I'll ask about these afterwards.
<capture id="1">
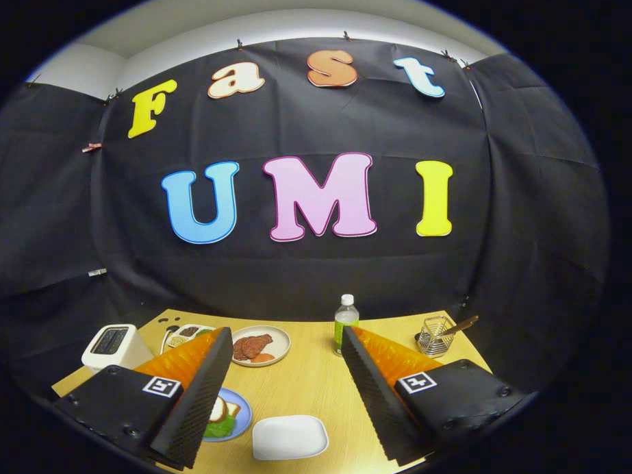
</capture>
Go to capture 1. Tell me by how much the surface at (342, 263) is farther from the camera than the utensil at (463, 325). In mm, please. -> 360
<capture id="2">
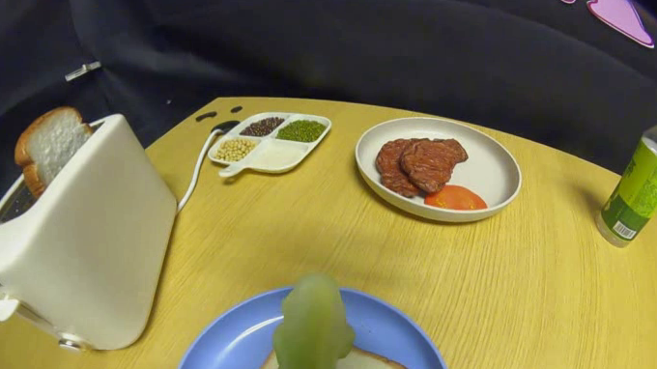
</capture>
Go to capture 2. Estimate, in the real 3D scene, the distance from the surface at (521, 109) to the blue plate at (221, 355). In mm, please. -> 588
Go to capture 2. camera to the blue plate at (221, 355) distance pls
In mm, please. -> 192
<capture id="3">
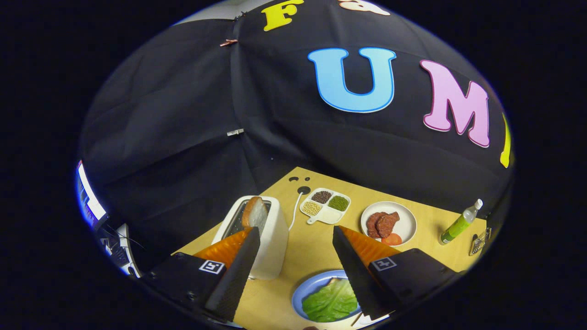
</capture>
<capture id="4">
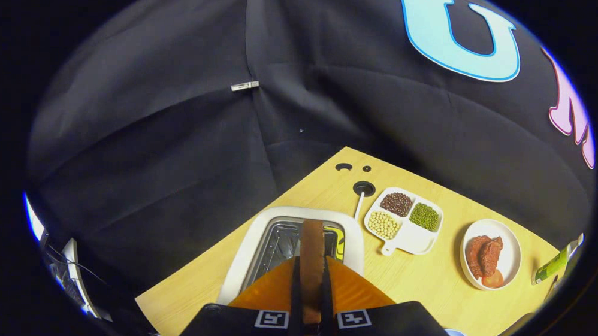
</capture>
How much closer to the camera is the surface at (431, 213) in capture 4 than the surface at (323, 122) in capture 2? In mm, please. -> 141
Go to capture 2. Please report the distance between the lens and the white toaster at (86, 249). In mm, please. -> 189
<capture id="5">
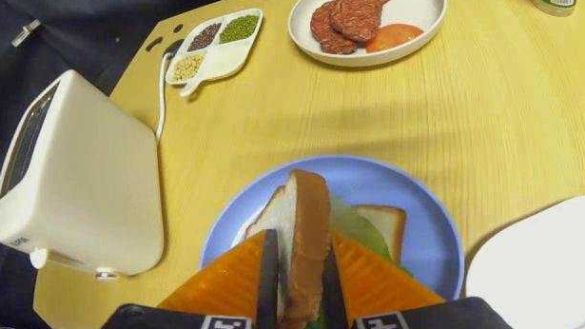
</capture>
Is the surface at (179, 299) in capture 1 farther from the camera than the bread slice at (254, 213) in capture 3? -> Yes.
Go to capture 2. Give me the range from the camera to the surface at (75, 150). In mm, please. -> 225
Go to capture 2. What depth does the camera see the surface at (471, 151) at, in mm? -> 405
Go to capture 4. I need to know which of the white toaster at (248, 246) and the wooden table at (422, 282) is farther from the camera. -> wooden table
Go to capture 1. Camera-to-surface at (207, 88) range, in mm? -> 662
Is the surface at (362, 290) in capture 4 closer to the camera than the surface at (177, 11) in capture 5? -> Yes.
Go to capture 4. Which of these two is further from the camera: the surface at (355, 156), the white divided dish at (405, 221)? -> surface at (355, 156)
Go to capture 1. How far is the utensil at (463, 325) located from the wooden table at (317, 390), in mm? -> 378
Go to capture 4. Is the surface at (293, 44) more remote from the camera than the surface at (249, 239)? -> Yes.
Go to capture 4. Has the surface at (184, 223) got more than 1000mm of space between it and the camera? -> No.
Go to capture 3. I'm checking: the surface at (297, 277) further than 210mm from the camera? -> Yes.
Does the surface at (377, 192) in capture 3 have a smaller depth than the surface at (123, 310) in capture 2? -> No.
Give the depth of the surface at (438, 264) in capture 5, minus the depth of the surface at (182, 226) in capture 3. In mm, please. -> -419
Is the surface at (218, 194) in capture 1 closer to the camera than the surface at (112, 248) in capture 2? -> No.
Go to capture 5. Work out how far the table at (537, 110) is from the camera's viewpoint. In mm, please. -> 208
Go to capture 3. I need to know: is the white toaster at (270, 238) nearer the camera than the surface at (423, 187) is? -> Yes.
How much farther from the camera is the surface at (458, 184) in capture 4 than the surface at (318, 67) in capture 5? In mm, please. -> 86
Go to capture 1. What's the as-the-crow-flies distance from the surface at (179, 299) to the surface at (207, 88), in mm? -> 1084
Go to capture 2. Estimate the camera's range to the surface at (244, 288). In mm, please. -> 262
